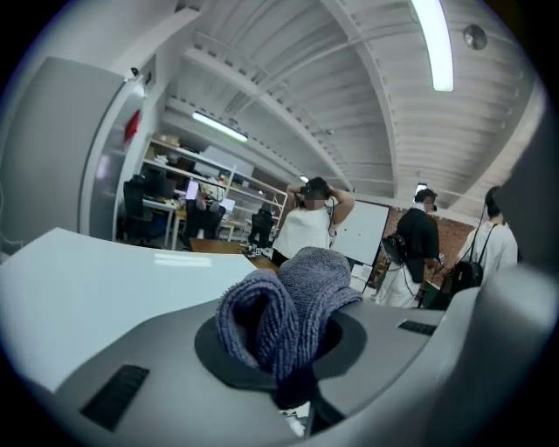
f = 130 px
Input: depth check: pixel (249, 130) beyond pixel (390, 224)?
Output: no
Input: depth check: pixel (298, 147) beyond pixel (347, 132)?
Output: yes
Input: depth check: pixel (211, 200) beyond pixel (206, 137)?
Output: no
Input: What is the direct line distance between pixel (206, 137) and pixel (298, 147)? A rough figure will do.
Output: It's about 2.4m.
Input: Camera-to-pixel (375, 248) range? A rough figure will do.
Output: Estimated at 1.6m.
